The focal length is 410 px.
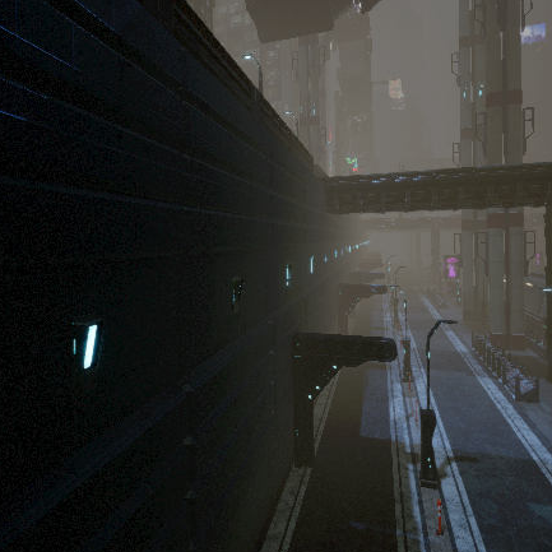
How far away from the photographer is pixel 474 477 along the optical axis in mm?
16002

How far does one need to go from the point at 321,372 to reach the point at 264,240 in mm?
6138

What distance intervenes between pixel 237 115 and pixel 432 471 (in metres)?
13.3

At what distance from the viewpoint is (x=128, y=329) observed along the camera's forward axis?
5.59 metres

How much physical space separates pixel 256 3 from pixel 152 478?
108 ft

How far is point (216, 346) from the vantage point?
8835mm

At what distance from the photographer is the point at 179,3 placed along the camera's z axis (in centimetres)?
745

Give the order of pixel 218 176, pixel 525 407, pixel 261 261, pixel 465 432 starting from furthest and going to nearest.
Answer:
pixel 525 407, pixel 465 432, pixel 261 261, pixel 218 176

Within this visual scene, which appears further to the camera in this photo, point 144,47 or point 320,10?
point 320,10

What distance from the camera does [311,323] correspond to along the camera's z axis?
20.3 m

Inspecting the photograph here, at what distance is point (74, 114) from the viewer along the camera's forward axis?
4.10m

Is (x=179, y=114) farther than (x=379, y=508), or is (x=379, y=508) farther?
(x=379, y=508)

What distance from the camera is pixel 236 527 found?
10.3 metres

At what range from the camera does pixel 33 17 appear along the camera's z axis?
350 cm

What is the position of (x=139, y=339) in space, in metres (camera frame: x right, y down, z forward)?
(-2.03, 0.93, 5.89)

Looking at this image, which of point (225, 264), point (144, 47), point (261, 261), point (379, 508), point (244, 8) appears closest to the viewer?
point (144, 47)

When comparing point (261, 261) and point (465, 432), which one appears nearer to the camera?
point (261, 261)

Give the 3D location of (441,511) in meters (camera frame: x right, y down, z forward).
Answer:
(4.97, 7.19, 13.95)

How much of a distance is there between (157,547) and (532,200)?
24001mm

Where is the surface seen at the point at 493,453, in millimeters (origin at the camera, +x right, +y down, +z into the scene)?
(8351, 6829, 17781)

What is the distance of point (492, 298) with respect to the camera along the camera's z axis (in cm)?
3306

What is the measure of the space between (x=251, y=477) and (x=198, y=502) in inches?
137

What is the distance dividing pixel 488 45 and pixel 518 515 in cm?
3126
